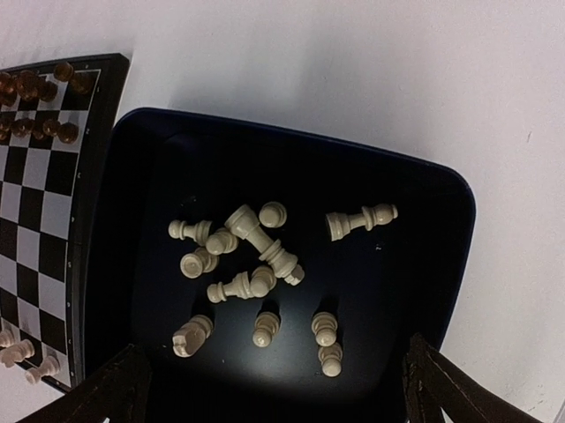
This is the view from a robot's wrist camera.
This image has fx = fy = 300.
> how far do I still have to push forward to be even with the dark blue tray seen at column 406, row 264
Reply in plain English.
In the gripper's forward direction, the gap from the tips to the dark blue tray seen at column 406, row 264 measures 8.0 centimeters.
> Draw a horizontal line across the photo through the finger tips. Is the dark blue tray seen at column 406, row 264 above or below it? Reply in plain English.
In the photo, the dark blue tray seen at column 406, row 264 is above the finger tips.
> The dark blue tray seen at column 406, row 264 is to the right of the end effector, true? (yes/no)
yes
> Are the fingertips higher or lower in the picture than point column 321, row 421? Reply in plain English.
The fingertips are higher in the picture.
